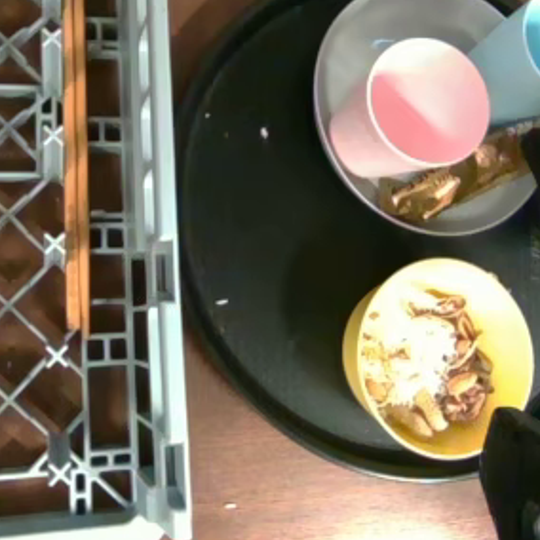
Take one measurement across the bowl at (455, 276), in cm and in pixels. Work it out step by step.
Actual size ≈ 11.8 cm
Edges: (376, 420), (506, 289)
Size in pixels = √((506 − 376)² + (420 − 289)²) = 185 px
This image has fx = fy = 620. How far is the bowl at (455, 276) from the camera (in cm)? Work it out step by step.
Distance from the camera = focal length × actual size ÷ size in pixels = 620 × 11.8 ÷ 185 = 39.5 cm
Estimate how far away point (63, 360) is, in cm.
36.5
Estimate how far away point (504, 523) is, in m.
0.090
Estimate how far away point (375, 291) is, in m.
0.384
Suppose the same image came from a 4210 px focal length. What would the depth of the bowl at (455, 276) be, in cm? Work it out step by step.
Distance from the camera = focal length × actual size ÷ size in pixels = 4210 × 11.8 ÷ 185 = 268.5 cm
